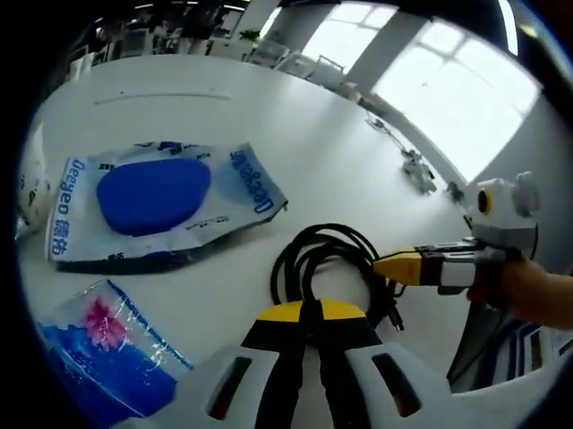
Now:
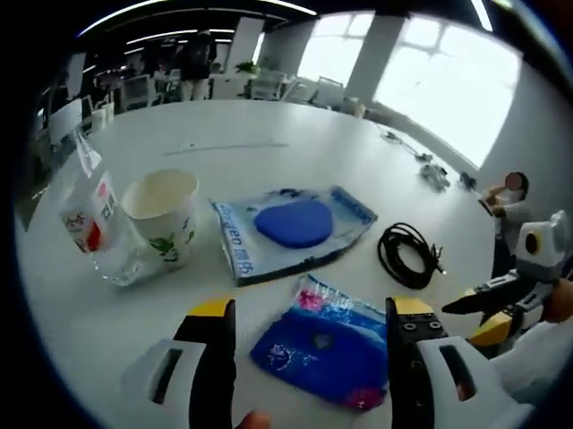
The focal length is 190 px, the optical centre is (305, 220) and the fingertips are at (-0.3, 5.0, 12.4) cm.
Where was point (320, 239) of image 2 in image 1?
[164, 226]
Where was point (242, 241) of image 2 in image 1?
[69, 210]
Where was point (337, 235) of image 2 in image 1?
[195, 223]
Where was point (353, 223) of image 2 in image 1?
[236, 207]
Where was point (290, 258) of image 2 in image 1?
[103, 248]
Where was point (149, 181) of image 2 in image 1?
out of view
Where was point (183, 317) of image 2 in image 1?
out of view
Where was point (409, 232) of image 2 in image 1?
[359, 243]
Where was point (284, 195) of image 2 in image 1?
[162, 150]
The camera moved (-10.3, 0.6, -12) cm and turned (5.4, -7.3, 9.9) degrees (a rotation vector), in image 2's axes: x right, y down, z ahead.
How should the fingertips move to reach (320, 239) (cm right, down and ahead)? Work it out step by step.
Same point in image 1: (164, 226)
Lens distortion: too large to triangulate
Estimated depth ≈ 23.5 cm
Right of the camera ≈ 2.0 cm
Down from the camera ≈ 2.4 cm
Offset = (right, down, depth) - fingertips = (2.0, 2.4, 23.5) - (-0.3, 5.0, 12.4) = (2.3, -2.6, 11.1) cm
Between the fingers? no
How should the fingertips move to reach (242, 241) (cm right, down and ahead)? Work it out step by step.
Same point in image 1: (69, 210)
Lens distortion: too large to triangulate
Estimated depth ≈ 19.4 cm
Right of the camera ≈ -6.7 cm
Down from the camera ≈ 2.3 cm
Offset = (right, down, depth) - fingertips = (-6.7, 2.3, 19.4) - (-0.3, 5.0, 12.4) = (-6.4, -2.7, 7.0) cm
Between the fingers? no
